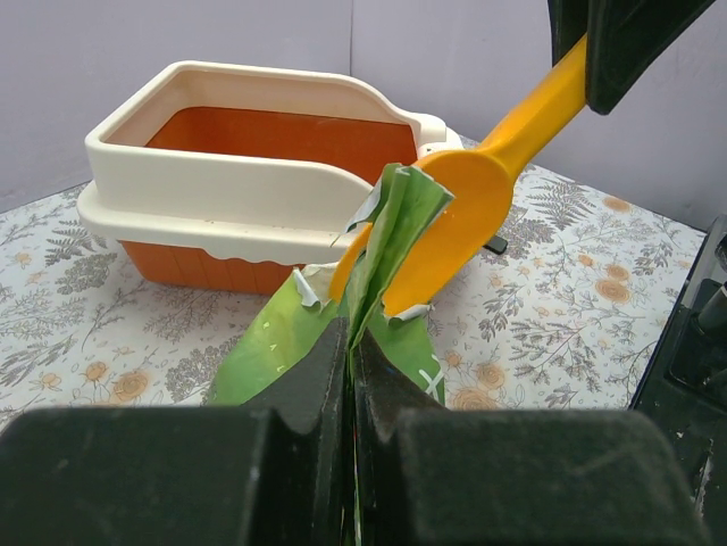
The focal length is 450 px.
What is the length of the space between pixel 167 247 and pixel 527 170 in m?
0.59

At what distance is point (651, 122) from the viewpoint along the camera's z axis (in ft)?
2.18

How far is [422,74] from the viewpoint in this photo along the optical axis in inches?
34.31

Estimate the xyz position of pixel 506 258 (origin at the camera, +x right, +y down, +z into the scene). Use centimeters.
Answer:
(19.2, -2.3, 56.5)

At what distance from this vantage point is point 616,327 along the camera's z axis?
19.27 inches

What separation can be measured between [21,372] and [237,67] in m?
0.40

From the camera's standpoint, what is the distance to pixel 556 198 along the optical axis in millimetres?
683

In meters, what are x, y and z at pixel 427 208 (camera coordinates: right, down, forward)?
(0.019, -0.017, 0.113)

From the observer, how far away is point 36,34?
0.54 meters

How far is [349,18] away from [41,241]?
722mm

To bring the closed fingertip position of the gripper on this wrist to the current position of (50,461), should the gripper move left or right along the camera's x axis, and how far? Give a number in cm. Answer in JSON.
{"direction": "left", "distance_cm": 2.0}

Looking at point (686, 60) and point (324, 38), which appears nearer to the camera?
point (686, 60)

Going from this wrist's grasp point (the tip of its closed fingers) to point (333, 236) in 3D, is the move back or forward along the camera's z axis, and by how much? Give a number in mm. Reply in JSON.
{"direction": "forward", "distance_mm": 241}

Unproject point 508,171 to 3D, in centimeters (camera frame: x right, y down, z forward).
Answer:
(7.9, -5.5, 22.9)

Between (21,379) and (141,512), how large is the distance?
46.8 centimetres

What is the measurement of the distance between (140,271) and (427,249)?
339 millimetres

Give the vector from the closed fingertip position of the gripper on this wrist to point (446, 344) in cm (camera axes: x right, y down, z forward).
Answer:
(9.6, 5.0, 30.6)

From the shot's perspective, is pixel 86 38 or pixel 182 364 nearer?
pixel 182 364

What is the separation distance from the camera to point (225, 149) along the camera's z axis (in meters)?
0.61

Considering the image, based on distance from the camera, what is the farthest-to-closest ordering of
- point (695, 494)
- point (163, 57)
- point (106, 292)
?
1. point (163, 57)
2. point (106, 292)
3. point (695, 494)

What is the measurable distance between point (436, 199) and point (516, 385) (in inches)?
14.18

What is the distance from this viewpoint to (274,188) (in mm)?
376

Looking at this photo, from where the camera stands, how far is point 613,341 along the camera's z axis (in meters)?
0.47

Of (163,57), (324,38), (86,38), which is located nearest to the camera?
(86,38)

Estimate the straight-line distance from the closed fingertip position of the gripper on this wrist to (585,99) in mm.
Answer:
171

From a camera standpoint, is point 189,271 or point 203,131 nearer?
point 189,271

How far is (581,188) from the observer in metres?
0.71
